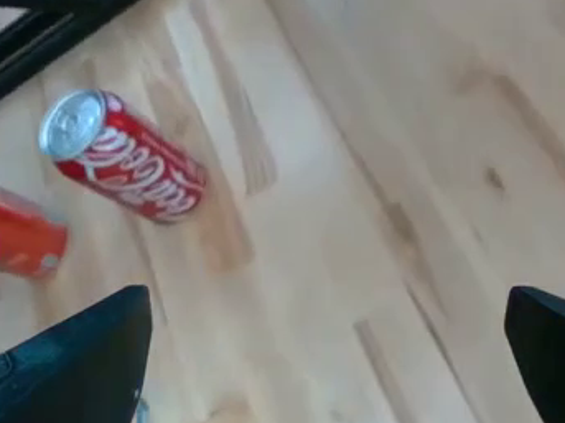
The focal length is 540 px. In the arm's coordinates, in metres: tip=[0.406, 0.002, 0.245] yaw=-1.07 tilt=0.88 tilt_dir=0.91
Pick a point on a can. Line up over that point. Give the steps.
Can: pixel (106, 150)
Going straight down, the gripper lands at: (493, 410)
Offset right in the picture ≈ -0.199 m
Offset up in the picture ≈ 0.155 m
Picture right, in the arm's axes = (cos(yaw), sin(yaw)) = (cos(-1.07), sin(-1.07)) = (0.480, -0.877)
Picture up, in the arm's axes = (-sin(yaw), cos(yaw)) = (0.877, 0.480)
Move = offset right * picture right + offset up * picture up = -0.199 * (0.480, -0.877) + 0.155 * (0.877, 0.480) = (0.040, 0.249) m
Target = tip + move = (0.406, 0.002) + (0.040, 0.249) = (0.446, 0.251) m
Distance to move = sqrt(0.040^2 + 0.249^2) = 0.252 m
Lined up before moving (within 0.02 m)? 0.252 >= 0.02, so no
